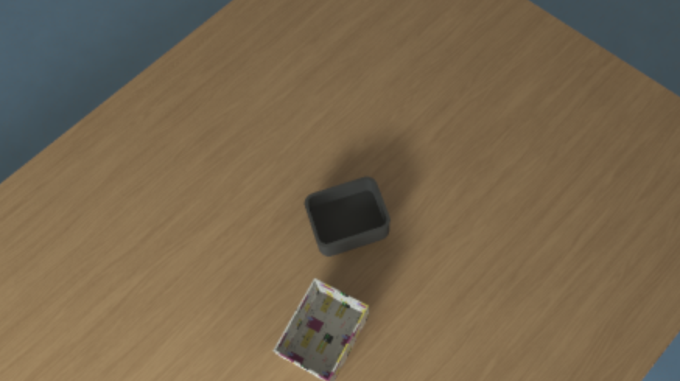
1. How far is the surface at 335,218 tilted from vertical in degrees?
90
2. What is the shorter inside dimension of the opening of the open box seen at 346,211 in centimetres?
8
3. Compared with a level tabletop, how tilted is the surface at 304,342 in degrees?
0
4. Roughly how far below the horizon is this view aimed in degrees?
65
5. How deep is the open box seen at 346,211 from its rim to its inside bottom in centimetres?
4
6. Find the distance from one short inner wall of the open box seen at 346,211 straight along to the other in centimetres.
11
